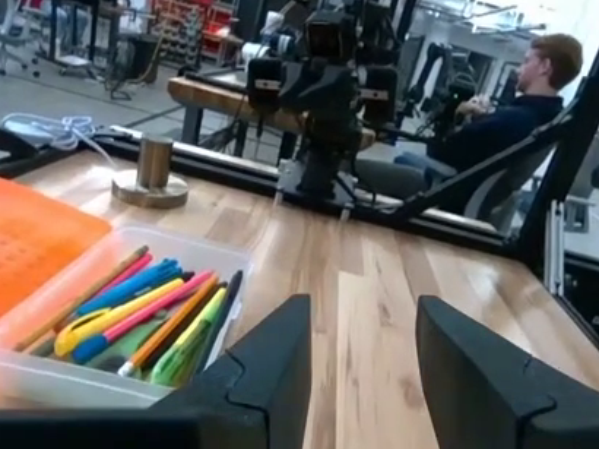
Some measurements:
Check: the orange pencil at (159, 335) lies to the left of the end effector?
=> Yes
Checking alignment with the blue pen at (164, 271): does the arm go left or right?
=> Left
How far forward is the blue pen at (164, 271), measured from the fingertips along where the gripper points?
=> 29.8 cm
